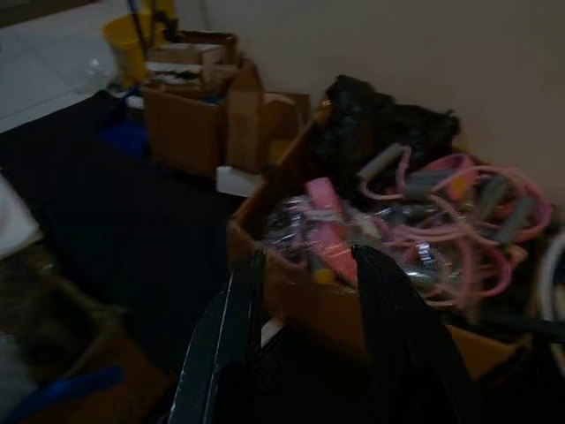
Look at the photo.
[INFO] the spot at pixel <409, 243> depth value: 577 millimetres
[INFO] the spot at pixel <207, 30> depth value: 1135 millimetres
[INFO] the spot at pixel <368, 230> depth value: 598 millimetres
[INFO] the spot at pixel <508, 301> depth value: 549 millimetres
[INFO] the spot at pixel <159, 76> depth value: 954 millimetres
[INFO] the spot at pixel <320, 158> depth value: 723 millimetres
